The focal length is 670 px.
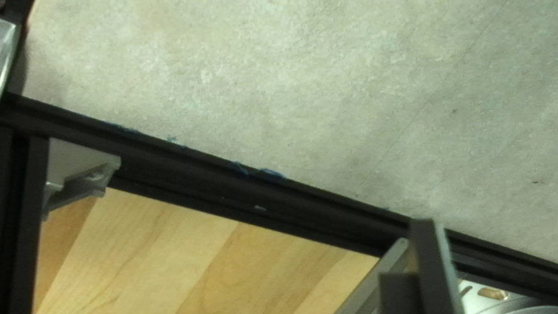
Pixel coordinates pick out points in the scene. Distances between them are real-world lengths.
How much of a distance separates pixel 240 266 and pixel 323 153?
9.1 cm

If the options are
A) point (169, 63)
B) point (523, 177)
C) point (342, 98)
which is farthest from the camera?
point (523, 177)

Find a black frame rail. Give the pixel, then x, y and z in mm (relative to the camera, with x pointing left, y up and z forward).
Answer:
[251, 185], at (12, -14, 309)

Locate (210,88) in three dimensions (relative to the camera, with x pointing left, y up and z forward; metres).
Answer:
(0.028, 0.028, 0.289)

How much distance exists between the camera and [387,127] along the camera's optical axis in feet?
1.057

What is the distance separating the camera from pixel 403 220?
35.9 cm

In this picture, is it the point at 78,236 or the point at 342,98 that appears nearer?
the point at 342,98

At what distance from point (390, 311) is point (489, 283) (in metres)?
0.296

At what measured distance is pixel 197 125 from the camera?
0.301 meters

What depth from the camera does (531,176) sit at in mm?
366

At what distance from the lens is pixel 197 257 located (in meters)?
0.364

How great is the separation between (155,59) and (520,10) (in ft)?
0.524

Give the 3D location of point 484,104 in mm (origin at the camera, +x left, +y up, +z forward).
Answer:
(-102, 26, 326)

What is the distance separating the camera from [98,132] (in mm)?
281

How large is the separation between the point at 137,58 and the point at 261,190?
8.0 cm

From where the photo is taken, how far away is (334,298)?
41.4 cm

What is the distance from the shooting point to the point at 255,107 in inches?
11.81

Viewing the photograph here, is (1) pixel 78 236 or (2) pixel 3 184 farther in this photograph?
(1) pixel 78 236
